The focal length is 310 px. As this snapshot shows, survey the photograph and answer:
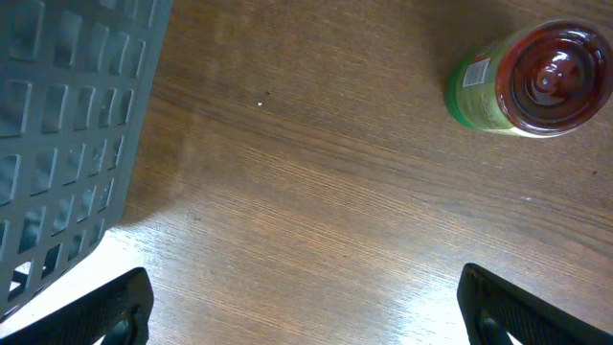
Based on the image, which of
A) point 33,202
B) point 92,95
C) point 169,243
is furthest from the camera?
point 169,243

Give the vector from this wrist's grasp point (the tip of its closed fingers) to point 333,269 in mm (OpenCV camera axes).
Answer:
(26, 58, 202)

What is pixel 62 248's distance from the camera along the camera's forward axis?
21.5 cm

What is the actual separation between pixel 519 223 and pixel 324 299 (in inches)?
7.52

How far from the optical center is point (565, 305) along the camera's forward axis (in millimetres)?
281

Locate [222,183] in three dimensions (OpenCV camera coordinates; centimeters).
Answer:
(-8.0, 0.9, 29.3)

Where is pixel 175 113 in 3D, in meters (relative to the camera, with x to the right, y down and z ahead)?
(-0.121, -0.055, 0.285)

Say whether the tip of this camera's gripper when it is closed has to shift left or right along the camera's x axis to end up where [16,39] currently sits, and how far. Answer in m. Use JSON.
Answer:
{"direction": "left", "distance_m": 0.120}

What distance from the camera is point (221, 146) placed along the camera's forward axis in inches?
11.29

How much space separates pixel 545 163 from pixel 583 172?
3.2 cm

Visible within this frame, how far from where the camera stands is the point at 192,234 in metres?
0.30

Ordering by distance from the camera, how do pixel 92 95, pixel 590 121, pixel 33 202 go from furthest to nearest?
pixel 590 121
pixel 92 95
pixel 33 202

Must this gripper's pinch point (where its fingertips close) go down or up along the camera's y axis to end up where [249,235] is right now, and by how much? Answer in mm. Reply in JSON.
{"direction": "down", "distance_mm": 26}

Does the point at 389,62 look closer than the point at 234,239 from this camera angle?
Yes

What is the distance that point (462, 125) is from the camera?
263 mm

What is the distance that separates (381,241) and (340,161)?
0.08 metres

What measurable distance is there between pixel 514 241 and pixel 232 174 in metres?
0.26

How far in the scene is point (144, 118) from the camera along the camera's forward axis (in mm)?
288

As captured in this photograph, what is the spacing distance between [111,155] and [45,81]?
96mm

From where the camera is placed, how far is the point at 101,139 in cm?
21.6

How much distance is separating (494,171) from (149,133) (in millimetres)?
313

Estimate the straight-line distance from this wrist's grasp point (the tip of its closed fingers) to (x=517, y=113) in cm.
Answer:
16.4

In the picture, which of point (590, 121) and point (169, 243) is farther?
point (169, 243)

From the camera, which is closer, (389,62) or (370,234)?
(389,62)

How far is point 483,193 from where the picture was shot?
10.67 inches

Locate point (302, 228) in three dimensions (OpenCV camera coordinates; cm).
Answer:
(-0.5, 5.2, 29.3)

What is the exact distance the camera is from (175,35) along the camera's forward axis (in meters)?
0.27
